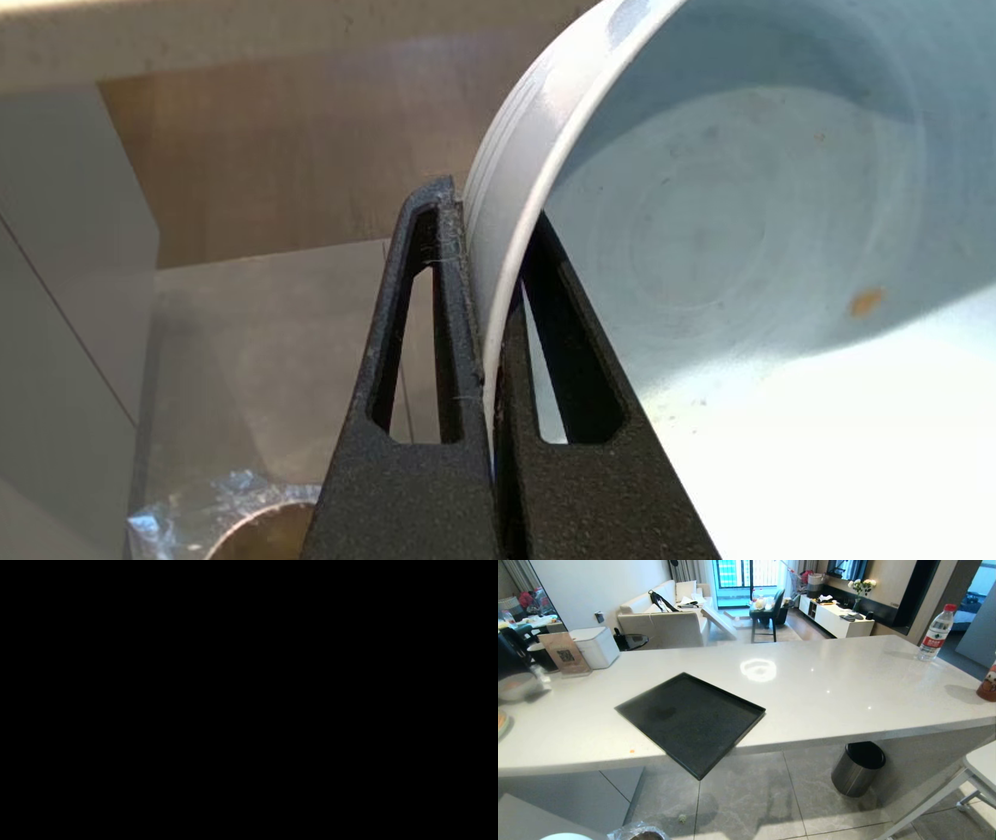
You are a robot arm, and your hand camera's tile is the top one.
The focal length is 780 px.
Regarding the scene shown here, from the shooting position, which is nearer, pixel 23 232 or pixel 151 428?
pixel 23 232

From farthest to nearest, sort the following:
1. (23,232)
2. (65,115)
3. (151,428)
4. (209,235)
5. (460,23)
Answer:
(209,235) > (151,428) > (65,115) > (23,232) > (460,23)

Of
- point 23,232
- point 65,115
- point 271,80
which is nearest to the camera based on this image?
point 23,232

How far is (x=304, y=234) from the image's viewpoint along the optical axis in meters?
1.291

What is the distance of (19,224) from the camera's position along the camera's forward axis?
2.241 feet

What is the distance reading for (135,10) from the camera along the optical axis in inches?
11.60

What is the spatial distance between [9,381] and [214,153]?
840mm

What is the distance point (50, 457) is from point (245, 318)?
0.485m

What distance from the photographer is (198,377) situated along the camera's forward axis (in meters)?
1.099

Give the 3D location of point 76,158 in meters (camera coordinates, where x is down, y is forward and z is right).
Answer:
(-0.141, 0.844, -0.486)

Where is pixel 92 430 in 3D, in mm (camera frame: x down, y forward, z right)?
(164, 802, -438)

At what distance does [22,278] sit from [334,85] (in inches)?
37.84

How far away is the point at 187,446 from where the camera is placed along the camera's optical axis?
1.031 m

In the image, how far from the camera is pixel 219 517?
693mm

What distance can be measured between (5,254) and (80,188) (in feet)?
0.714

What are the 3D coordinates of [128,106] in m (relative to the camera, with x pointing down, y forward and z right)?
(-0.346, 1.474, -0.740)

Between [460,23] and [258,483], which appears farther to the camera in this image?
[258,483]

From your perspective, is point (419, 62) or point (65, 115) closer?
point (65, 115)

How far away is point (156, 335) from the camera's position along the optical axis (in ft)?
3.731

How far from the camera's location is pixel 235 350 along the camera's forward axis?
3.724ft

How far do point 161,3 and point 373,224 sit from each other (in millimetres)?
1022

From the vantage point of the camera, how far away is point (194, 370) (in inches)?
43.59
